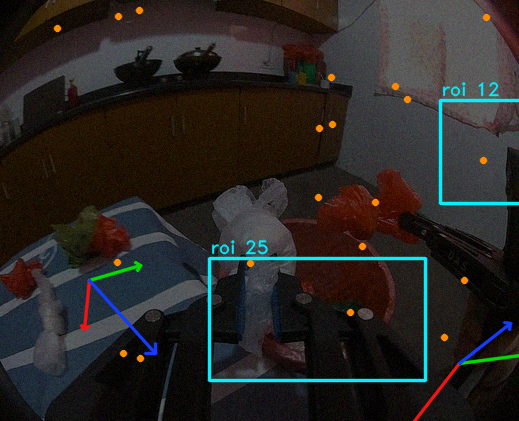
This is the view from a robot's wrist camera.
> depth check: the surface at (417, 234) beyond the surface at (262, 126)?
no
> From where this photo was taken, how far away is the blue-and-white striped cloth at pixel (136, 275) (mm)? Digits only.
245
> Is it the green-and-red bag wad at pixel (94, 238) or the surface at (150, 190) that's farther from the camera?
surface at (150, 190)
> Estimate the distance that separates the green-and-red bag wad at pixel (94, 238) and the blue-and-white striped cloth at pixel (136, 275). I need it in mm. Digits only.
90
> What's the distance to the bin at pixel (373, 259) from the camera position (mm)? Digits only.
307
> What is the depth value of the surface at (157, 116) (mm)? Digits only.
827
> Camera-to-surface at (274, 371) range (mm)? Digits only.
163
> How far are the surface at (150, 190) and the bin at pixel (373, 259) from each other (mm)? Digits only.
1091
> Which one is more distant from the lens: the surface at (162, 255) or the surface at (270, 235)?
surface at (162, 255)
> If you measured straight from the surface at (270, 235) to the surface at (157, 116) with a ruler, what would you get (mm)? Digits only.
999
